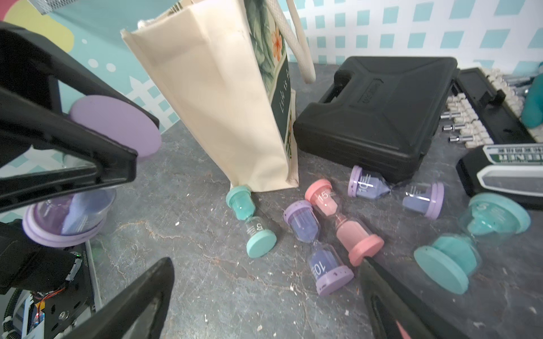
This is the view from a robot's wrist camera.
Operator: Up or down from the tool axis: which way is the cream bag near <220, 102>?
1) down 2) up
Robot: 2
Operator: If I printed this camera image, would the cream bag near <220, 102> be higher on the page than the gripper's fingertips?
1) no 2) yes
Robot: 2
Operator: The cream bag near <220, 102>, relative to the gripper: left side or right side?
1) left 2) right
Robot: 1
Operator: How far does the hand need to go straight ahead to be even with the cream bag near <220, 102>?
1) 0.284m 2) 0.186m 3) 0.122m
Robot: 2
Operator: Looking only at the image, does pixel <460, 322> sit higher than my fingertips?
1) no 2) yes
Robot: 1
